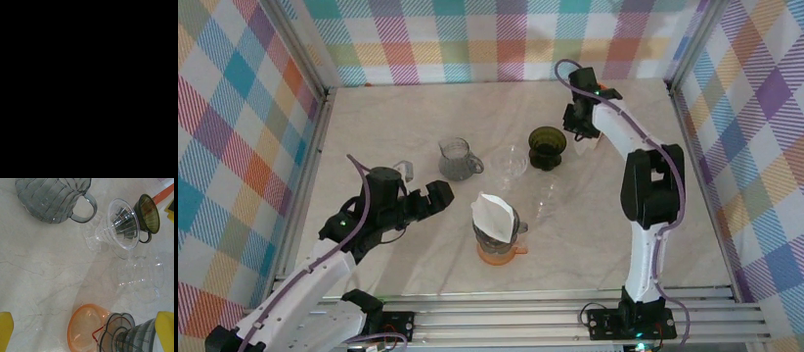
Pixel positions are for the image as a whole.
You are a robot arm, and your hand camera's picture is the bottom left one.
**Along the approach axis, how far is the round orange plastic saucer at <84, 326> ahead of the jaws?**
Still 13.8 centimetres.

